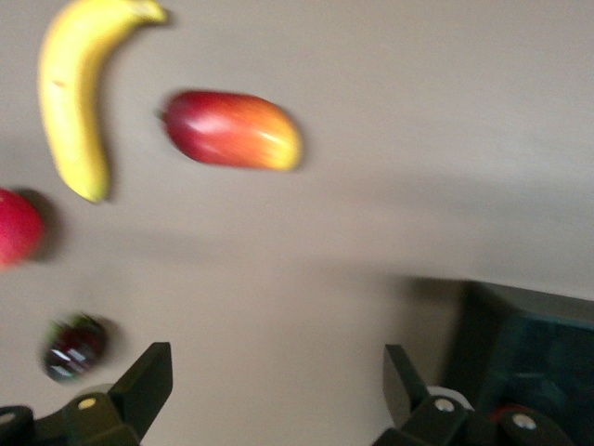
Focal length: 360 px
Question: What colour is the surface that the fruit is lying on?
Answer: Grey

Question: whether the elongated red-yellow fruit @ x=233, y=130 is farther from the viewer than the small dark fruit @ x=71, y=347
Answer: Nope

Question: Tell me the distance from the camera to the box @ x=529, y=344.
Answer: 36.8 cm

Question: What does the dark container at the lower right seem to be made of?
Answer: Probably plastic

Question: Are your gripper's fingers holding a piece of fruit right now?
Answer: No, nothing is held between the fingers.

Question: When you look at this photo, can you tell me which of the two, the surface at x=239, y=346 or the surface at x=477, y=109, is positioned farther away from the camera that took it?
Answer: The surface at x=239, y=346

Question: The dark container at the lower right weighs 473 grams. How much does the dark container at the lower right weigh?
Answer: 473 grams

